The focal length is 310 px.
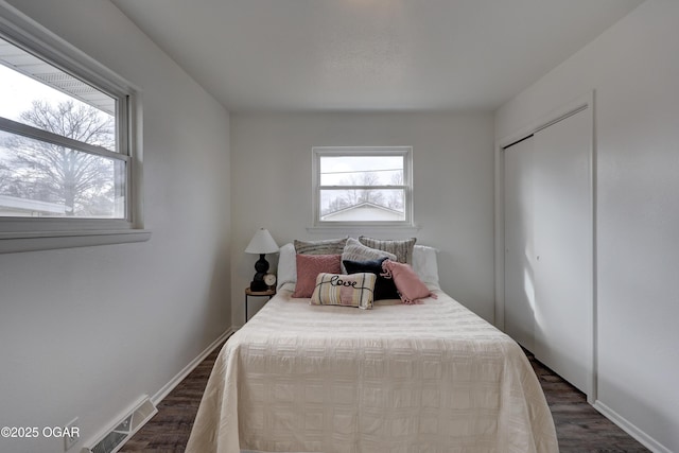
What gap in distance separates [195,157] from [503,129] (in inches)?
117

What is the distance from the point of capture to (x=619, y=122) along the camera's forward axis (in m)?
1.89

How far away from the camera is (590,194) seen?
2.09 metres

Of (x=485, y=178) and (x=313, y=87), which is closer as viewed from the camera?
(x=313, y=87)

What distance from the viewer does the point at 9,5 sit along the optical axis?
1202 mm

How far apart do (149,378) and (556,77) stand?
3.60 meters

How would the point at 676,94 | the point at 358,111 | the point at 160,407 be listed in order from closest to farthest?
the point at 676,94 < the point at 160,407 < the point at 358,111

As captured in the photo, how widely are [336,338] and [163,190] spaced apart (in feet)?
5.17

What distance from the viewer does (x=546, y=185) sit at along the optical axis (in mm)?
2574

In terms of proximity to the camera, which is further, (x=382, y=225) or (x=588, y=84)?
(x=382, y=225)

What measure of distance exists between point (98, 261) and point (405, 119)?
9.72 feet

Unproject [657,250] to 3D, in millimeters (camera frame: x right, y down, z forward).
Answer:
(1671, 128, 1654)

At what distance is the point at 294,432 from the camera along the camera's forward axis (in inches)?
60.9

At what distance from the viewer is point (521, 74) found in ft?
8.35

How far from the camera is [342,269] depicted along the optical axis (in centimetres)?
280

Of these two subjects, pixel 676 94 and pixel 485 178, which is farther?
pixel 485 178

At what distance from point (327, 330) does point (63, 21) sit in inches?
77.8

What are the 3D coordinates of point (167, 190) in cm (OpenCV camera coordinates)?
(-123, -26, 224)

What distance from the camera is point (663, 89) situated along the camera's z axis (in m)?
1.63

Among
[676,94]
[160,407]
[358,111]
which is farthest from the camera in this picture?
[358,111]

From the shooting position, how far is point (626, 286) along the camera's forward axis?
72.2 inches

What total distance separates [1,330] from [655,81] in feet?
10.5

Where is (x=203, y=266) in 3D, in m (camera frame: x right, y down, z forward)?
(-1.22, 0.36, 2.81)
